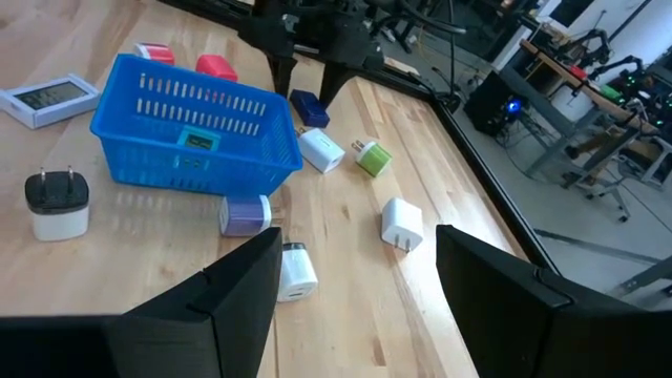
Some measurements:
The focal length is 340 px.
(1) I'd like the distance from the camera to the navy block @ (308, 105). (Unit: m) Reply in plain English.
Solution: It's roughly 0.45 m from the lens.
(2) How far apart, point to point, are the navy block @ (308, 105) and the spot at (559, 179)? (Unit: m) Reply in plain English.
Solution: Straight line: 3.66 m.
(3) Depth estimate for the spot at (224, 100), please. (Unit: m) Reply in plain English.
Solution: 0.34 m.
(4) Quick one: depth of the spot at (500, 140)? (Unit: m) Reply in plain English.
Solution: The spot at (500, 140) sits about 3.40 m away.
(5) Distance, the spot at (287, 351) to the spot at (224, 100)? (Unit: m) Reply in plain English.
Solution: Roughly 0.24 m.
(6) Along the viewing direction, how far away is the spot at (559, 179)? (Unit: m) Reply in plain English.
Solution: 3.34 m, roughly.
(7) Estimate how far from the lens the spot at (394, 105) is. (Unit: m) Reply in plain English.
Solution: 0.63 m, roughly.
